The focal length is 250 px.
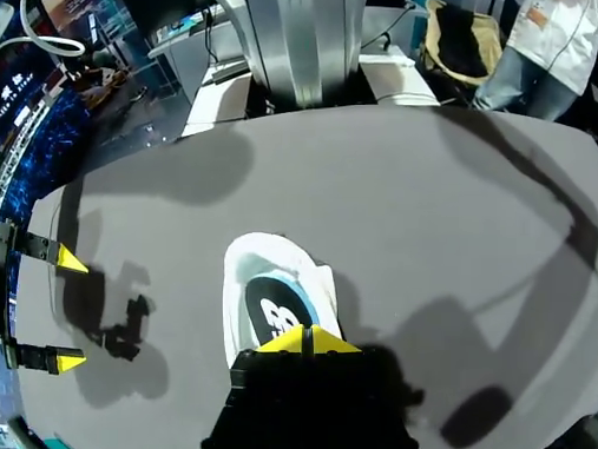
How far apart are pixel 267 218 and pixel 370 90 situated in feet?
2.07

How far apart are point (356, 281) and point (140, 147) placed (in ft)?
6.40

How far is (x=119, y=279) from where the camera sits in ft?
0.95

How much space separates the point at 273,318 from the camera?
171mm

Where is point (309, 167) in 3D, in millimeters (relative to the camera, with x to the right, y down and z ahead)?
(13, -73, 314)

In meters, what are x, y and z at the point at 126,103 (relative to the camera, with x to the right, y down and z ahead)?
(-1.907, -1.337, 2.007)

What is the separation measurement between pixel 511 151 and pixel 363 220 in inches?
11.76

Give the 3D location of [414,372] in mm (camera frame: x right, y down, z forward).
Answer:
(113, 148, 198)

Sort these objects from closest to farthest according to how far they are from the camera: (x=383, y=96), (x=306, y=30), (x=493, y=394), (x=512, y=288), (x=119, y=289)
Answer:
(x=493, y=394), (x=512, y=288), (x=119, y=289), (x=306, y=30), (x=383, y=96)

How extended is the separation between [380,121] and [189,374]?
419 millimetres

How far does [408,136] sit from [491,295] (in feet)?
0.79

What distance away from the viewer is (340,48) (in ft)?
1.78

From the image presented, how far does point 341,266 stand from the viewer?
0.840 ft

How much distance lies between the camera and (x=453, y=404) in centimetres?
17.2

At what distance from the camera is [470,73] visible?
103.9 cm

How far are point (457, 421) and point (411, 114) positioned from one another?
16.59 inches

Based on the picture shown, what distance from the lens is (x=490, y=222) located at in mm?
248

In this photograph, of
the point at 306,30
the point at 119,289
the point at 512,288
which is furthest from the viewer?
the point at 306,30

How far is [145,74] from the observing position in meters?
1.75

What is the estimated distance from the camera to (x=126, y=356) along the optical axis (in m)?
0.24

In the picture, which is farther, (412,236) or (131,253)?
(131,253)

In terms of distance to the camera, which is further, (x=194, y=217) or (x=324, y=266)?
(x=194, y=217)

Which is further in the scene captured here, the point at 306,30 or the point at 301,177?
the point at 306,30
